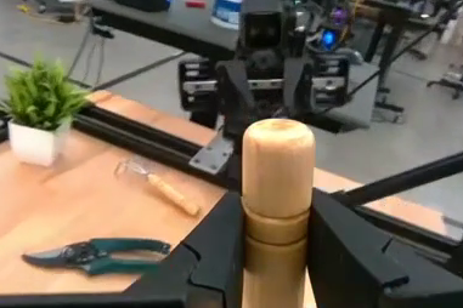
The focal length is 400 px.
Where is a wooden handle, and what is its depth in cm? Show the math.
Pixel: (170, 193)
Endpoints: (147, 176), (197, 213)
Size in the image = sqrt((197 - 147)**2 + (213 - 176)**2) = 62 px
True size ~ 9.7 cm
Depth = focal length * true size / size in the image = 400 * 9.7 / 62 = 62.6 cm
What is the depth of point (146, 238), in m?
0.51
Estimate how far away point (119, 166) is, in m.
0.64
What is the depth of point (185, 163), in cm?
66.1
